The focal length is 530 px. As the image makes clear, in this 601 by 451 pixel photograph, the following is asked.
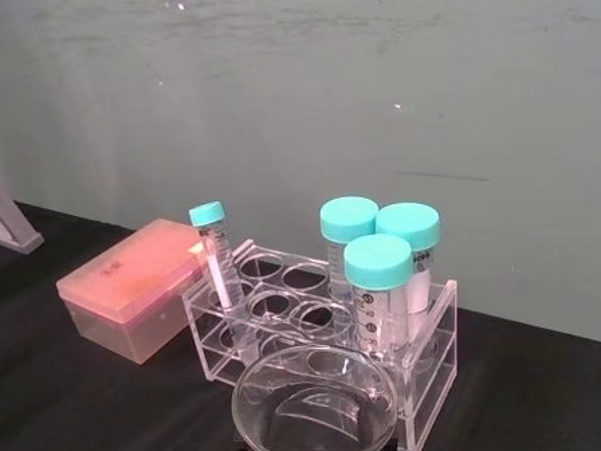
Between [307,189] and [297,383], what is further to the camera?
[307,189]

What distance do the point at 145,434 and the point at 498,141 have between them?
1.618ft

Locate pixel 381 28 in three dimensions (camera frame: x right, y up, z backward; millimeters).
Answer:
(94, 230, -625)

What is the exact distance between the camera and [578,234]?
627 mm

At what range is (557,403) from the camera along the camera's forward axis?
0.320 metres

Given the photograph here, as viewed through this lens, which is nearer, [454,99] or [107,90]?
[454,99]

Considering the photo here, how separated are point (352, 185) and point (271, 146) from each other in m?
0.140

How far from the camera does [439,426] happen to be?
1.046 feet

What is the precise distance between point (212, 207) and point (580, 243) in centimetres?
48.7

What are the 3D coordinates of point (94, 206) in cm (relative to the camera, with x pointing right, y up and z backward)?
(-46.3, 4.4, -116.6)

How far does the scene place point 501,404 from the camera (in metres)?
0.325

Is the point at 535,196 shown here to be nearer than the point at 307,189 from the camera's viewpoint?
Yes

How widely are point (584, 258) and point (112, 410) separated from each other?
0.552 meters

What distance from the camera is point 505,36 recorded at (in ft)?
1.845

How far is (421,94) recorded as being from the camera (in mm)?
640

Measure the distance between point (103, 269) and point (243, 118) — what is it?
0.437 meters

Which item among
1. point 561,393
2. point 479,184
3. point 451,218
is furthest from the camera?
point 451,218

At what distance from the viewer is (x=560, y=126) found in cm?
57.8

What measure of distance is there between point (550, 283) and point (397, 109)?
0.292 meters

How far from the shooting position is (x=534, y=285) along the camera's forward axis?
69.0cm

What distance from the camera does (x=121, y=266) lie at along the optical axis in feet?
1.382

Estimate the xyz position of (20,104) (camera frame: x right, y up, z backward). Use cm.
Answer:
(-60.7, 26.4, -111.4)

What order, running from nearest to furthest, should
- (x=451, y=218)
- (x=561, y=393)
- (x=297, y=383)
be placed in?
(x=297, y=383), (x=561, y=393), (x=451, y=218)
